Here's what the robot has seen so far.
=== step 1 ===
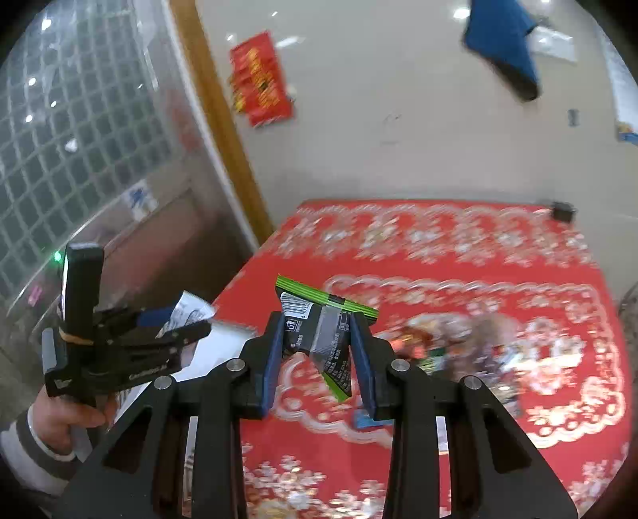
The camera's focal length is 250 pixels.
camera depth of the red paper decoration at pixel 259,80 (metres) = 0.564
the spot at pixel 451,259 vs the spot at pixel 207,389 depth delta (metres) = 0.356
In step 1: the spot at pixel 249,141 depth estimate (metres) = 0.721
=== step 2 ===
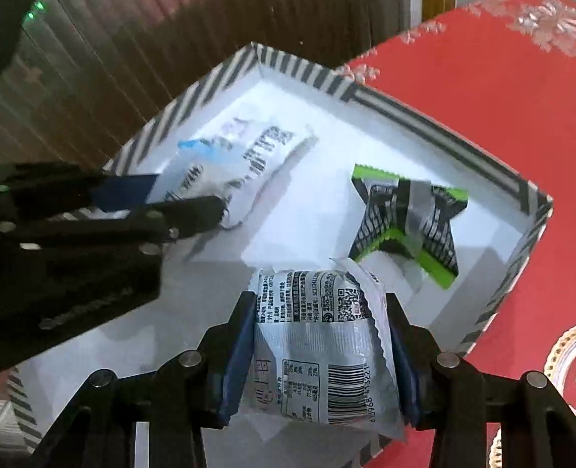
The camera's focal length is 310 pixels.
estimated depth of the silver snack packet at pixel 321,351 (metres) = 0.093
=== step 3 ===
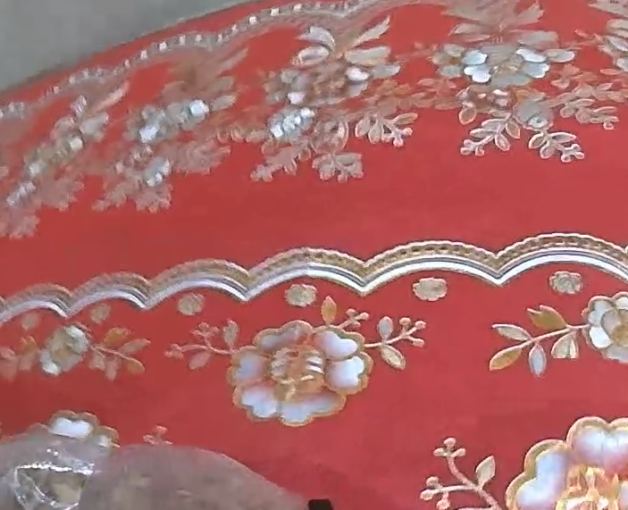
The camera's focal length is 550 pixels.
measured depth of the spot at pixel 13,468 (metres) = 0.115
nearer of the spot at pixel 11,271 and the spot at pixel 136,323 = spot at pixel 136,323
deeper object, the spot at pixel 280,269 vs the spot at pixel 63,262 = spot at pixel 63,262
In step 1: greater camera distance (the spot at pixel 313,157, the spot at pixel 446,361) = spot at pixel 313,157
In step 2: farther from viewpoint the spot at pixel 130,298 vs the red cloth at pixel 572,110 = red cloth at pixel 572,110
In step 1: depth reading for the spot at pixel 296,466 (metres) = 0.218
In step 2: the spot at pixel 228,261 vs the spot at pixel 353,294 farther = spot at pixel 228,261
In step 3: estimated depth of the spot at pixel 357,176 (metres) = 0.253
